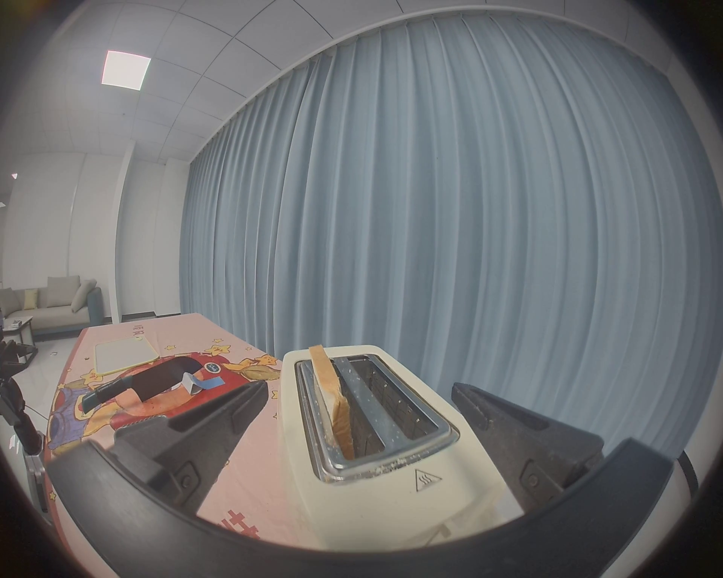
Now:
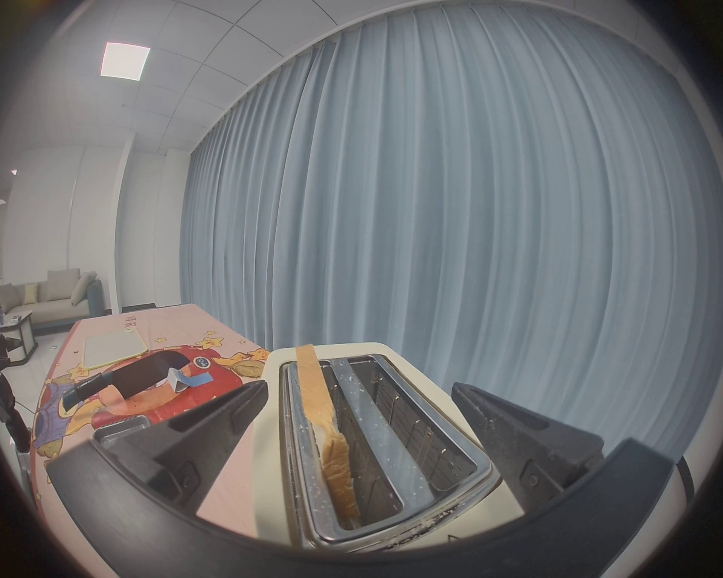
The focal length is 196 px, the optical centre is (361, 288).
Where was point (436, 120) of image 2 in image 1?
[428, 134]
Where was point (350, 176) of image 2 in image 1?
[347, 189]
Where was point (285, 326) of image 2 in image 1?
[286, 333]
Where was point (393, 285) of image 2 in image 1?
[389, 292]
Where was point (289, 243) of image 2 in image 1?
[289, 253]
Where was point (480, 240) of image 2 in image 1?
[470, 249]
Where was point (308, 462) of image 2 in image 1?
[322, 425]
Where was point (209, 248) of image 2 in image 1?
[209, 256]
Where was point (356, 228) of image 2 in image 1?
[354, 238]
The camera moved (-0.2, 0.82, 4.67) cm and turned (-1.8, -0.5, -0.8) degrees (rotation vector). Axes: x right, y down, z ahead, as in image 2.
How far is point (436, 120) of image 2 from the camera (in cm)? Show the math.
Same point in image 1: (428, 134)
Lens distortion: too large to triangulate
Depth ~ 63.5 cm
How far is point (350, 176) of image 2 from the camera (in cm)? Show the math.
Same point in image 1: (347, 189)
Lens distortion: too large to triangulate
Depth ~ 86.6 cm
